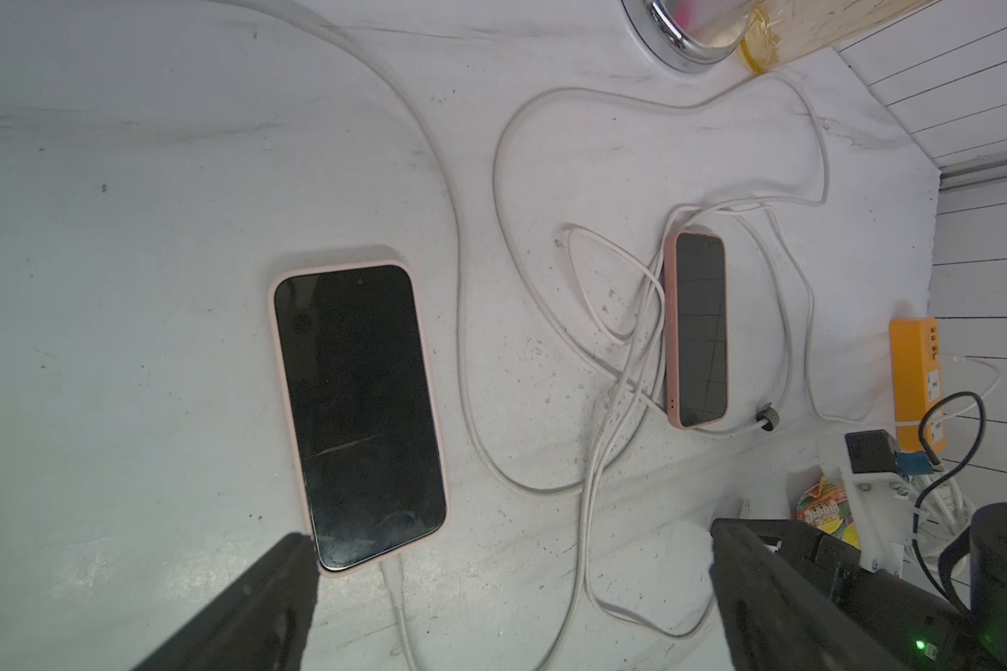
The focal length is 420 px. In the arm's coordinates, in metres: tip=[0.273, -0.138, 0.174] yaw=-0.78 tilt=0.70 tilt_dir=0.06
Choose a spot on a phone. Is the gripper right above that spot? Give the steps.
Phone: at (352, 358)
Going straight down, the gripper lands at: (357, 415)
Offset right in the picture ≈ -0.003 m
Offset up in the picture ≈ 0.030 m
Picture right, in the arm's axes = (cos(yaw), sin(yaw)) = (cos(-0.78), sin(-0.78)) = (0.711, -0.703)
Picture up, in the arm's axes = (-sin(yaw), cos(yaw)) = (0.703, 0.711)
Move = offset right * picture right + offset up * picture up = -0.003 * (0.711, -0.703) + 0.030 * (0.703, 0.711) = (0.019, 0.023) m
Target = tip + move = (0.273, -0.138) + (0.019, 0.023) = (0.292, -0.115) m
Length of the move = sqrt(0.019^2 + 0.023^2) = 0.030 m
Lined up (within 0.02 m)? 0.030 >= 0.02, so no
